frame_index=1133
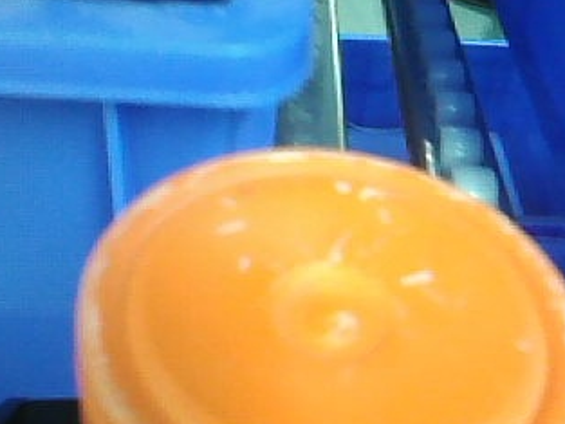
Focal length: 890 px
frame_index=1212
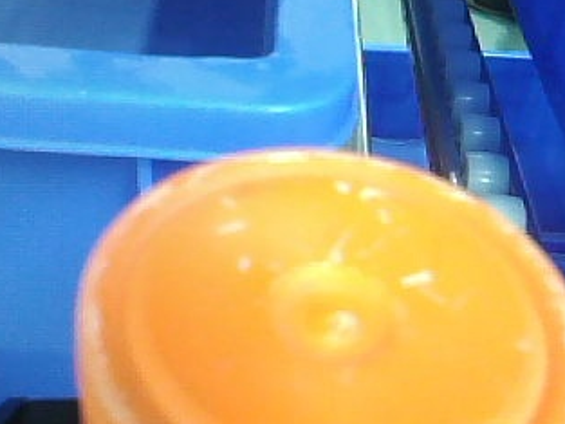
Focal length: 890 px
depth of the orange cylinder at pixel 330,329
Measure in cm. about 7.7 centimeters
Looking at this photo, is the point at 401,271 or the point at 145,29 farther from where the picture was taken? the point at 145,29
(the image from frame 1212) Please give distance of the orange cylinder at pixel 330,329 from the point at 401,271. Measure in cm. about 1.0 centimeters
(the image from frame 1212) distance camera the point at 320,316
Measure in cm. about 7.8 centimeters
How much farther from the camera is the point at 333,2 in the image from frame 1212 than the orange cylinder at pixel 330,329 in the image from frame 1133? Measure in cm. 11.4 centimeters
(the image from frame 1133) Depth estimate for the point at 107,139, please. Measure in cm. about 20.3 centimeters
